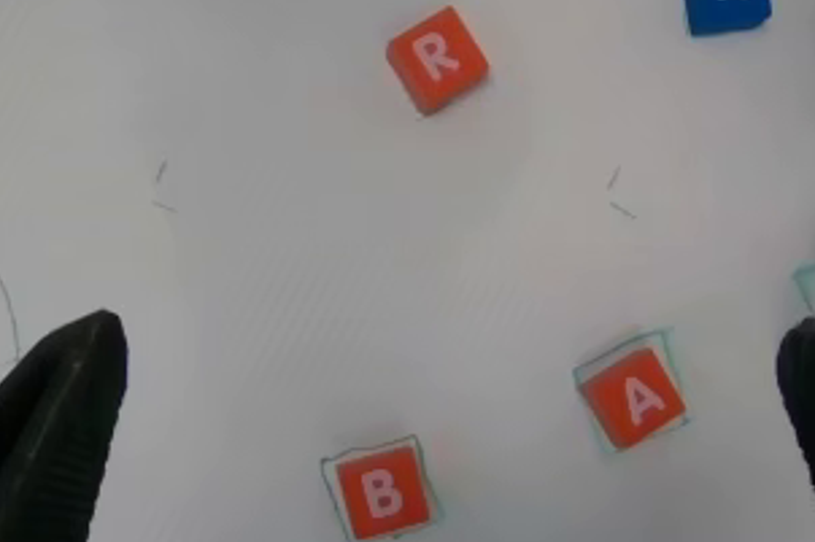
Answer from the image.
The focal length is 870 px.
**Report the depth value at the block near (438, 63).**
Approx. 33.6 cm

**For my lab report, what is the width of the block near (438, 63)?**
Approx. 3.2 cm

